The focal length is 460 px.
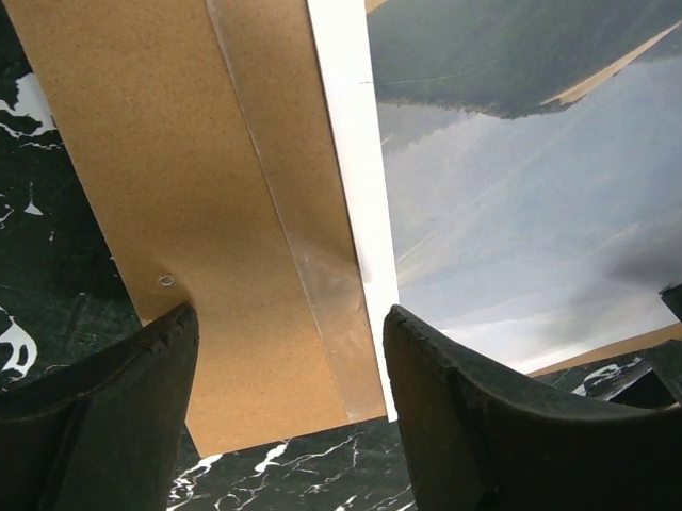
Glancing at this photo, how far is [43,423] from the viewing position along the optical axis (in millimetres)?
55

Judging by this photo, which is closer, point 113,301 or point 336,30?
point 336,30

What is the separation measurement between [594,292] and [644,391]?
142 millimetres

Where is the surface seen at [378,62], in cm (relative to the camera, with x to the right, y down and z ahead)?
(0.9, -4.6, 11.0)

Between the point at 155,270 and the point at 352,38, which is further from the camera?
the point at 155,270

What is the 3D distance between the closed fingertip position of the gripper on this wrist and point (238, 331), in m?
0.022

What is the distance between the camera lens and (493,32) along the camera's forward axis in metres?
0.114

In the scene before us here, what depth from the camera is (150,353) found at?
0.097m

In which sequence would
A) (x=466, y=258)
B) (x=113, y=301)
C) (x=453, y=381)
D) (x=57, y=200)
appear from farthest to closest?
(x=466, y=258) → (x=113, y=301) → (x=57, y=200) → (x=453, y=381)

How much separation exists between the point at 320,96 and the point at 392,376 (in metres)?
0.080

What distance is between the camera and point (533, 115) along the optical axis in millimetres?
134

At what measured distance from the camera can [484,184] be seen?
0.480ft

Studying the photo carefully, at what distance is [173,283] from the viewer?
13.6cm

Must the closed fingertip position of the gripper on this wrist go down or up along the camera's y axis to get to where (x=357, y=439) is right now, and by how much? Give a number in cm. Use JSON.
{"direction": "down", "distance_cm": 8.2}

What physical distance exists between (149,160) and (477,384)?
8.8 centimetres

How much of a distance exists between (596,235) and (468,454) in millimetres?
133

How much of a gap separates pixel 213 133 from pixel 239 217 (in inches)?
1.03

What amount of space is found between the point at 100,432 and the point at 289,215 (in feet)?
0.252

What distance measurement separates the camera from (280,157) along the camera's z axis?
4.69 inches

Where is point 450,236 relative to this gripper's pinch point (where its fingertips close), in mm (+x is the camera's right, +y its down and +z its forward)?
(53, -25, 10)

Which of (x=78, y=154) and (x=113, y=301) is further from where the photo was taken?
(x=113, y=301)

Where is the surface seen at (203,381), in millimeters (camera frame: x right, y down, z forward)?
(-53, 48, 170)

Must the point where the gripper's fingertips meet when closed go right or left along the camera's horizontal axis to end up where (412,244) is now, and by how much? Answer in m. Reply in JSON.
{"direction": "right", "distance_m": 0.041}

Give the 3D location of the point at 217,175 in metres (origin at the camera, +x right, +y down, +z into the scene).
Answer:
(-0.032, -0.021, 0.117)

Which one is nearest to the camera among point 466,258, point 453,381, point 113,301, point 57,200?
point 453,381

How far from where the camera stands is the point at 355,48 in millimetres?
107

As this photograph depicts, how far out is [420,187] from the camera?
0.459ft
